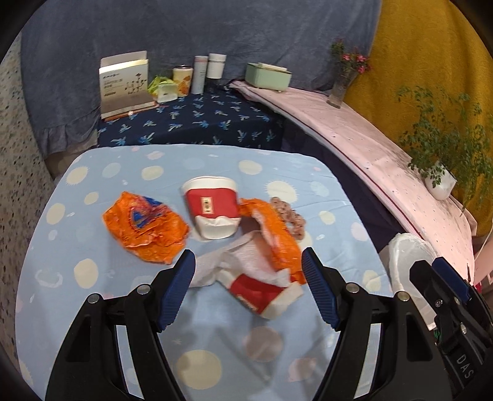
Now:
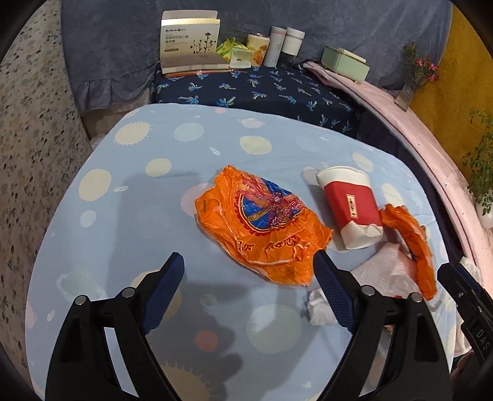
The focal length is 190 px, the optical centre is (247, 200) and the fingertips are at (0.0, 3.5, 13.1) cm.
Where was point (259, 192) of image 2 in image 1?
[143, 205]
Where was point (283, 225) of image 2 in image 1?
[148, 223]
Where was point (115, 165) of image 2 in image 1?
[67, 199]
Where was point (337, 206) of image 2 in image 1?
[191, 207]
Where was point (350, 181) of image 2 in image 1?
[207, 187]
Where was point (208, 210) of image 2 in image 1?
[110, 220]
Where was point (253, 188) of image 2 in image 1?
[139, 203]
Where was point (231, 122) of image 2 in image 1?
[140, 157]
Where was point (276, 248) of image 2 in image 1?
[140, 237]
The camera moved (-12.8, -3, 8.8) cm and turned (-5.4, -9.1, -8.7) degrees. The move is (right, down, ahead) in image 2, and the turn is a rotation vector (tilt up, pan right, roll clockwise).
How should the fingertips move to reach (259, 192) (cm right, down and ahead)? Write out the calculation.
In image 1: (143, 205)
Lens distortion: too large to triangulate
Depth ≈ 19.4 cm
Right of the camera = (x − centre x) × depth ÷ focal length = (259 − 247) × 19.4 ÷ 190 = 1.2 cm
Down from the camera = (y − centre y) × depth ÷ focal length = (192 − 200) × 19.4 ÷ 190 = -0.8 cm
Offset = (right, down, depth) − fingertips = (1.2, -0.8, 19.4) − (0.0, 3.5, 13.1) = (1.2, -4.3, 6.3) cm
Between the fingers? no
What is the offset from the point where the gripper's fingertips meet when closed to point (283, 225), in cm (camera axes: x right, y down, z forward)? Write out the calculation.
In image 1: (148, 223)
Lens distortion: too large to triangulate
Depth ≈ 16.1 cm
Right of the camera = (x − centre x) × depth ÷ focal length = (283 − 247) × 16.1 ÷ 190 = 3.1 cm
Down from the camera = (y − centre y) × depth ÷ focal length = (225 − 200) × 16.1 ÷ 190 = 2.1 cm
Offset = (right, down, depth) − fingertips = (3.1, 2.1, 16.1) − (0.0, 3.5, 13.1) = (3.1, -1.4, 3.0) cm
Between the fingers? no
